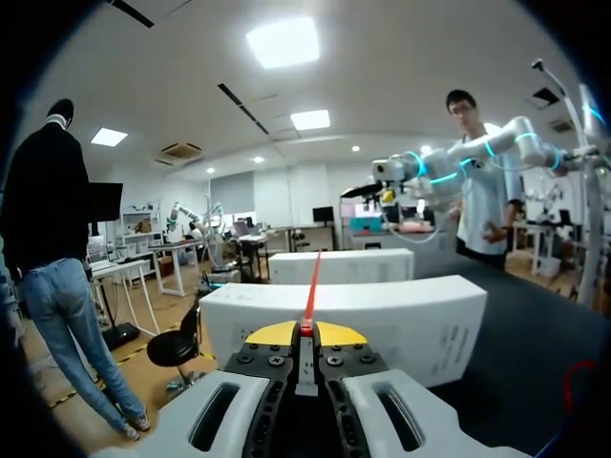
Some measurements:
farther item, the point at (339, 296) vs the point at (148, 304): The point at (148, 304).
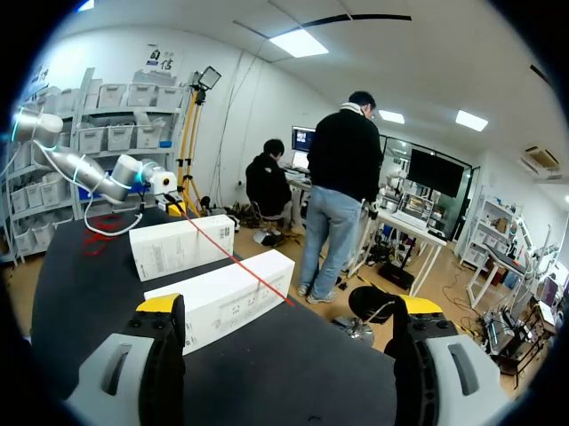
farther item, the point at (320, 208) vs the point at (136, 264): The point at (320, 208).
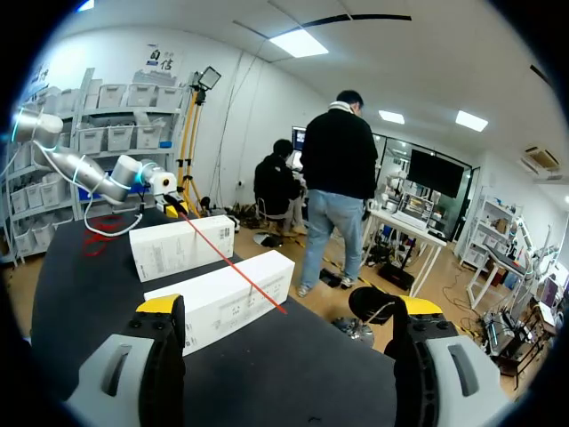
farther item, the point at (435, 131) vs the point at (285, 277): The point at (435, 131).
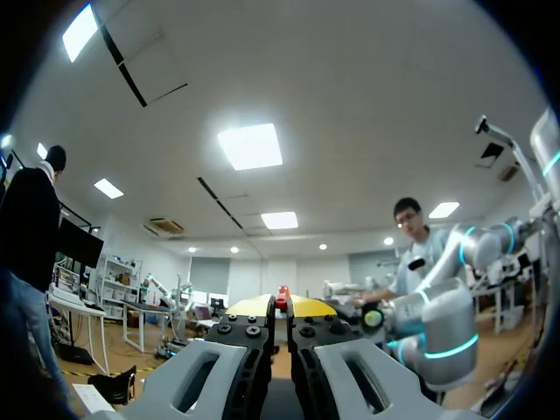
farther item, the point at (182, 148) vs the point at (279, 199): The point at (279, 199).
